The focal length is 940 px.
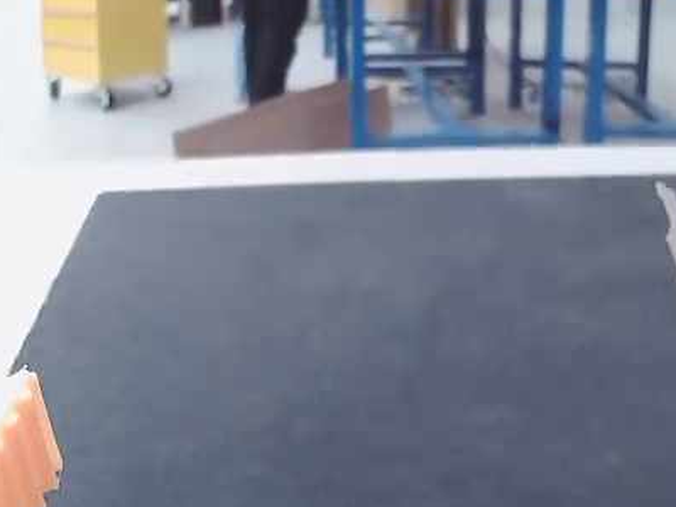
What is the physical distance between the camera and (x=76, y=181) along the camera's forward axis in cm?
103.0

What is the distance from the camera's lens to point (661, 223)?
2.826ft

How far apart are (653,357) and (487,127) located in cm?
350.7

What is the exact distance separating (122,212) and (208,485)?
1.574ft

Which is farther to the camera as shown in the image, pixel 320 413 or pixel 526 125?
pixel 526 125

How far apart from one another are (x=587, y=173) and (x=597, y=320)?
1.253ft

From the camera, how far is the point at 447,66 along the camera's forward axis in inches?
180.14

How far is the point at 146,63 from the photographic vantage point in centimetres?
484.1

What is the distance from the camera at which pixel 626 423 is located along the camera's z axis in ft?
1.77

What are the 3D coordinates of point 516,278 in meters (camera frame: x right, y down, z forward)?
(0.145, 0.020, 0.751)

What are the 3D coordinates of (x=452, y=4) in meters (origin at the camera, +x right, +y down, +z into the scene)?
(0.649, -1.448, 5.243)

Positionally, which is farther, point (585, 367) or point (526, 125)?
point (526, 125)

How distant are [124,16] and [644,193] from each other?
4151mm

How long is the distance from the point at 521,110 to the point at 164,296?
3825 millimetres

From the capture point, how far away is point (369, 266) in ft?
2.55

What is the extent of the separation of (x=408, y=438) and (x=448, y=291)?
0.21 m

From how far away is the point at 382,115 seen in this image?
3.41 meters

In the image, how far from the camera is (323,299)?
71.7 cm

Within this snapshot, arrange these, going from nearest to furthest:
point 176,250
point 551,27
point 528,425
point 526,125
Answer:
point 528,425
point 176,250
point 551,27
point 526,125

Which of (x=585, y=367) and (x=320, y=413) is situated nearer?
(x=320, y=413)

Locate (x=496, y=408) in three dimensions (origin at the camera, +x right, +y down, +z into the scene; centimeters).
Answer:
(9.6, 9.5, 56.4)

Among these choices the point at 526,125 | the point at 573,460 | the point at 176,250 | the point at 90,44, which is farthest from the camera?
the point at 90,44

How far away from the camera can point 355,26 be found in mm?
2946
